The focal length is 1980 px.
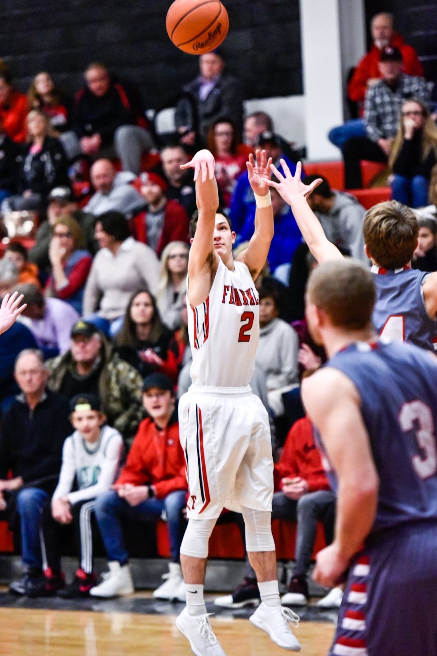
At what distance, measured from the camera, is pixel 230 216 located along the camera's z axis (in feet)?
55.2

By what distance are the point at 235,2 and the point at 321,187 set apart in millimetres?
7521

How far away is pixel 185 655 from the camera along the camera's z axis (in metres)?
10.6

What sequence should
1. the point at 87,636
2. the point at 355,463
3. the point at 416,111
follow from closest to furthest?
the point at 355,463
the point at 87,636
the point at 416,111

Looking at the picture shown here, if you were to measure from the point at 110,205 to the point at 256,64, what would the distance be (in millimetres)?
4145

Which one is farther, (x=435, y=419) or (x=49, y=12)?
(x=49, y=12)

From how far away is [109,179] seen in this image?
19.0m

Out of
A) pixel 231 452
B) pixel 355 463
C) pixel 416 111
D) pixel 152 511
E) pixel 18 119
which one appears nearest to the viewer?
pixel 355 463

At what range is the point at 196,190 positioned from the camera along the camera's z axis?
322 inches

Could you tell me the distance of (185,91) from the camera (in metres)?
20.5

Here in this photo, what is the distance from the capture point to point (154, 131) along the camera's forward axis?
21.8 meters

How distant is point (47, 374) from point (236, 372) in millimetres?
6412

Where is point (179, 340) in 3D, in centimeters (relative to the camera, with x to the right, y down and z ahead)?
(-29, 9, 1463)

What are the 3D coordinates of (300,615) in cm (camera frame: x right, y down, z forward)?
(49, 171, 1179)

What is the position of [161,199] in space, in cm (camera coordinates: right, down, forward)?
(-50, -113, 1756)

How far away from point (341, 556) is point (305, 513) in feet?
23.0

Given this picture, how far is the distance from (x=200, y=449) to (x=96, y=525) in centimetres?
514

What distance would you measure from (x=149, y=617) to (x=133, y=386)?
2.59m

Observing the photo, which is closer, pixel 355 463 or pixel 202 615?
pixel 355 463

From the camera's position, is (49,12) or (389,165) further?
(49,12)

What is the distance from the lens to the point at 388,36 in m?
18.6

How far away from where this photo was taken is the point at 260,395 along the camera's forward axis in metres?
12.4

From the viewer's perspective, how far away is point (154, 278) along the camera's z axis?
653 inches
